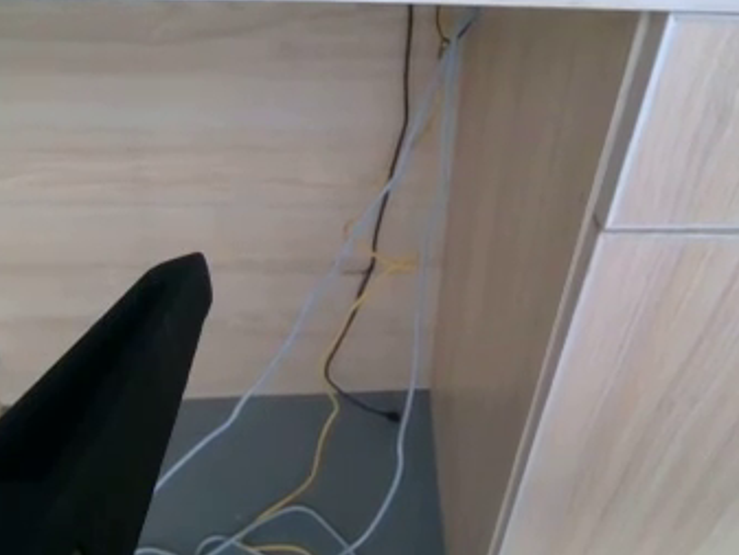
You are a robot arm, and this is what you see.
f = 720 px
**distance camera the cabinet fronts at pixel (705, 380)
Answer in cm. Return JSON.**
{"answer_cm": 51}

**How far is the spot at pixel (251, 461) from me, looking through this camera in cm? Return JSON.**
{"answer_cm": 121}

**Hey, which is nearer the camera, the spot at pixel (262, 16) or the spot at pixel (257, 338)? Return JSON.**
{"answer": "spot at pixel (262, 16)"}

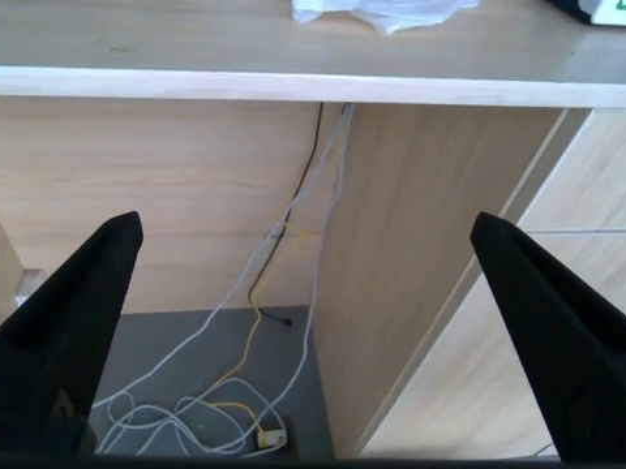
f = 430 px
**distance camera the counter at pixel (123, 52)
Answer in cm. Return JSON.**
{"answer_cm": 27}

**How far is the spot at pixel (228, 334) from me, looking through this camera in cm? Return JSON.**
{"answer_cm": 119}

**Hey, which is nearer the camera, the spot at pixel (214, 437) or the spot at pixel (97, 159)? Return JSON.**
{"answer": "spot at pixel (97, 159)"}

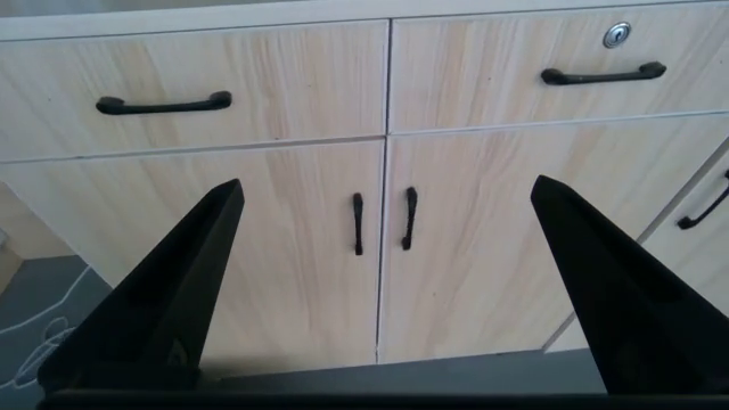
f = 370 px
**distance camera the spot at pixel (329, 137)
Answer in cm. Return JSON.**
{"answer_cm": 46}

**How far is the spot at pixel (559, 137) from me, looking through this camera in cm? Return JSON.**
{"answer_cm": 54}

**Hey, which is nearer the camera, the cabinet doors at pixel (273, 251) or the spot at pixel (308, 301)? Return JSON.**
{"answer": "cabinet doors at pixel (273, 251)"}

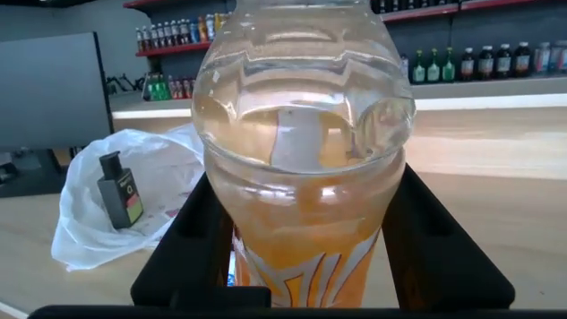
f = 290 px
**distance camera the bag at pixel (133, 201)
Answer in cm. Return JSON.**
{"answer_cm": 58}

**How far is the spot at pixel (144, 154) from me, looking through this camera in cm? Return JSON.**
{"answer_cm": 67}

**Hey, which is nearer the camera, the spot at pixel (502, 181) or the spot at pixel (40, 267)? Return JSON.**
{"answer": "spot at pixel (40, 267)"}

